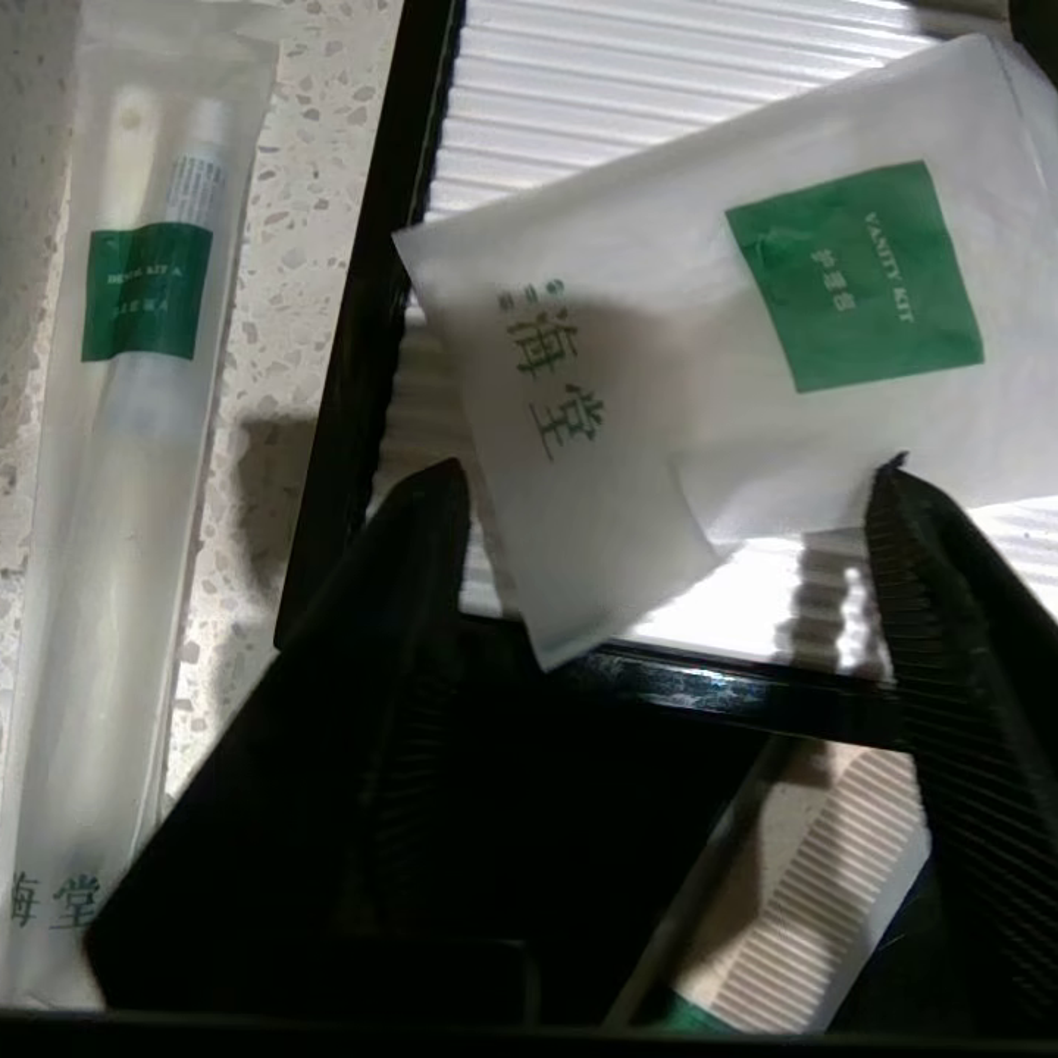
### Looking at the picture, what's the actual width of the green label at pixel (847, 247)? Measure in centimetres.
2.7 centimetres

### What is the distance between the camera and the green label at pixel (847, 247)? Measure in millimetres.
128 millimetres

